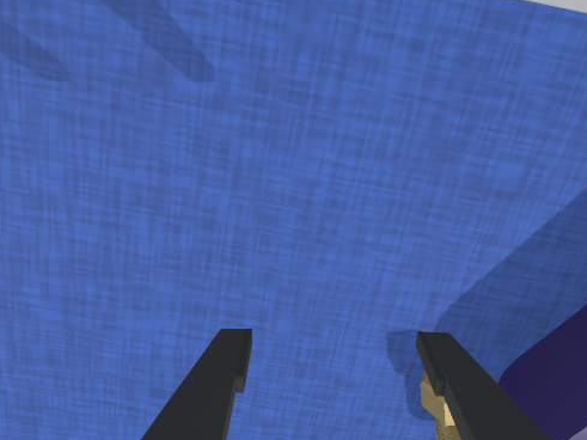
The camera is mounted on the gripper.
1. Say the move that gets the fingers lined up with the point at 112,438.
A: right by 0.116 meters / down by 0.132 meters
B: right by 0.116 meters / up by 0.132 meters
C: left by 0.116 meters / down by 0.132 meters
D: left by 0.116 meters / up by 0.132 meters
C: left by 0.116 meters / down by 0.132 meters
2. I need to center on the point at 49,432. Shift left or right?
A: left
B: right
A: left
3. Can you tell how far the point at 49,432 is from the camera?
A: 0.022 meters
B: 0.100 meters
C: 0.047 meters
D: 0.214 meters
D: 0.214 meters
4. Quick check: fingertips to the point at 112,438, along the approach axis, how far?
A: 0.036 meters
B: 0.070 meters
B: 0.070 meters
